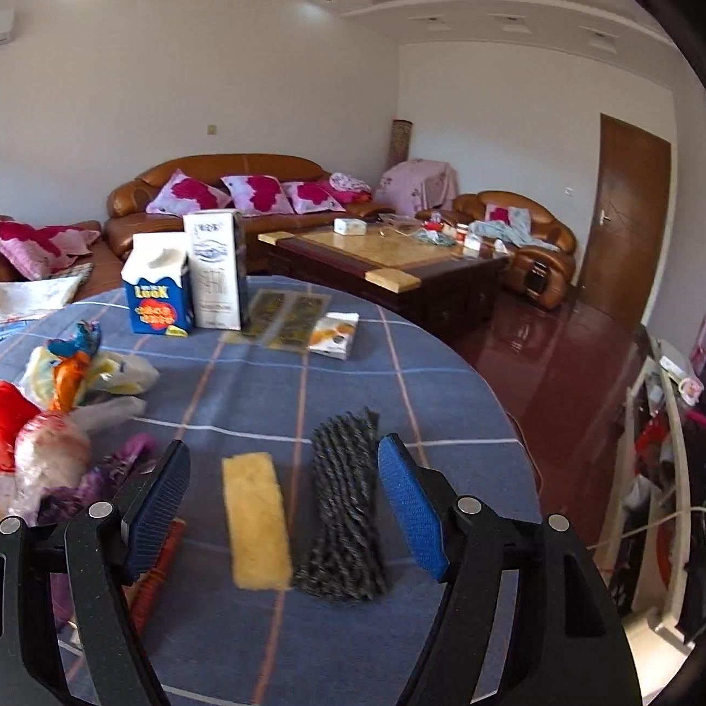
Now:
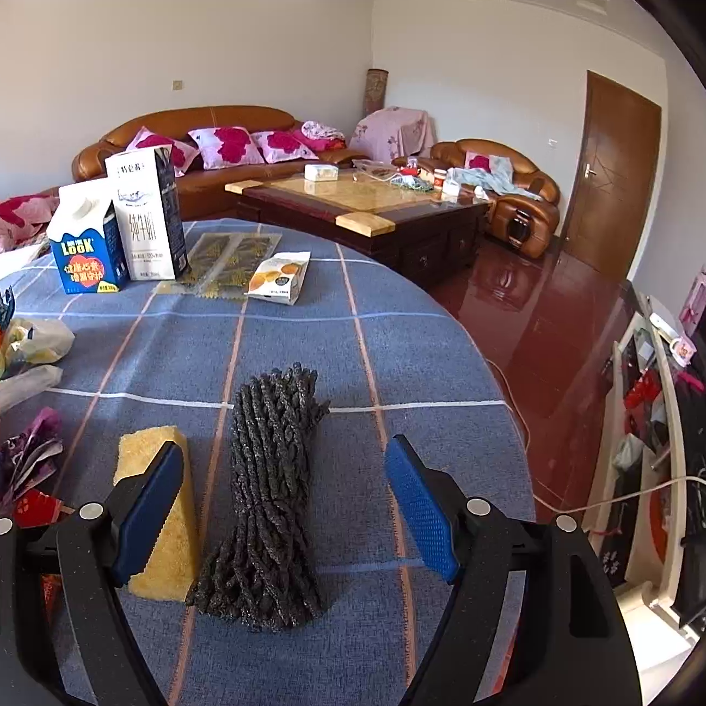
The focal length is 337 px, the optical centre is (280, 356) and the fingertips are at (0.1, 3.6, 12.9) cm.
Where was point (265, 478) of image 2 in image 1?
[346, 490]
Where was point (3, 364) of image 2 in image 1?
[82, 391]
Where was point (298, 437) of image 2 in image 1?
[370, 461]
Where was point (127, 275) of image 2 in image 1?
[194, 322]
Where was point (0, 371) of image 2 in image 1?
[78, 397]
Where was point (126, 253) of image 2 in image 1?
[195, 302]
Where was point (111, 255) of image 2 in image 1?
[184, 303]
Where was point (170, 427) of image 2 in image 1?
[267, 453]
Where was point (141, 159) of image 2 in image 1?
[219, 220]
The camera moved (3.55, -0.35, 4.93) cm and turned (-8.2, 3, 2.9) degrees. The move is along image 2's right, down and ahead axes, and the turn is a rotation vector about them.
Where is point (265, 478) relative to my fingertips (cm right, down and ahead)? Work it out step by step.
Match in image 1: (346, 490)
Lens distortion: too large to triangulate
Depth by eye ≈ 12.9 cm
Right of the camera ≈ -0.6 cm
Down from the camera ≈ 4.9 cm
Offset = (right, down, depth) - fingertips = (-0.6, 4.9, 12.9) - (0.1, 3.6, 12.9) = (-0.7, 1.3, 0.0) cm
Between the fingers? maybe
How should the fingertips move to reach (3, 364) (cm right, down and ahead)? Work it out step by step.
Match in image 1: (82, 391)
Lens distortion: too large to triangulate
Depth by eye ≈ 19.7 cm
Right of the camera ≈ -21.7 cm
Down from the camera ≈ 0.7 cm
Offset = (right, down, depth) - fingertips = (-21.7, 0.7, 19.7) - (0.1, 3.6, 12.9) = (-21.8, -2.9, 6.8) cm
Between the fingers? no
